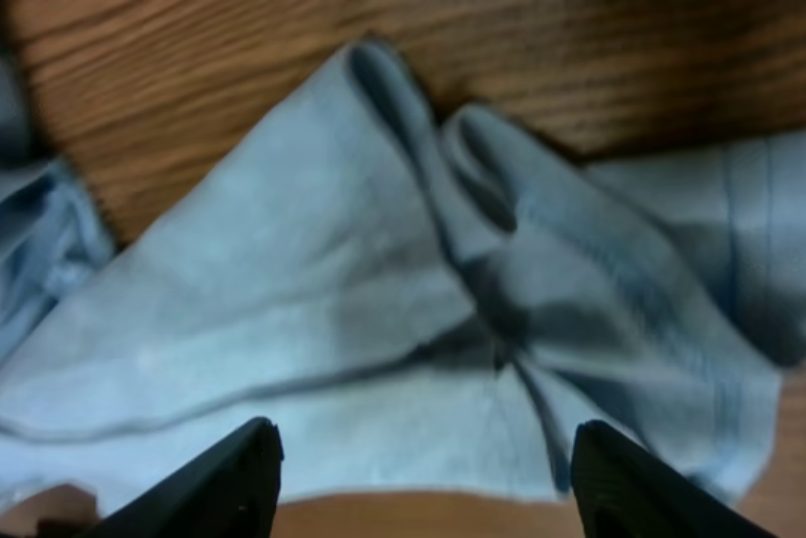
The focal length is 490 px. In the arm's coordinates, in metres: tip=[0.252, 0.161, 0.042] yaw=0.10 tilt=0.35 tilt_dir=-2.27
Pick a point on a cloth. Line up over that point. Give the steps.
Cloth: pixel (421, 292)
Where the gripper would land: (456, 337)
Offset right in the picture ≈ -0.008 m
Offset up in the picture ≈ 0.013 m
Picture right, in the arm's axes = (cos(yaw), sin(yaw)) = (cos(0.10), sin(0.10)) = (0.995, 0.100)
Picture up, in the arm's axes = (-sin(yaw), cos(yaw)) = (-0.100, 0.995)
Move = offset right × picture right + offset up × picture up = -0.008 × (0.995, 0.100) + 0.013 × (-0.100, 0.995) = (-0.009, 0.012) m
Goal = tip + move = (0.252, 0.161) + (-0.009, 0.012) = (0.243, 0.173) m
Length of the move = √((-0.009)² + 0.012²) = 0.015 m
Lined up already (within 0.02 m)? 0.015 < 0.02, so yes
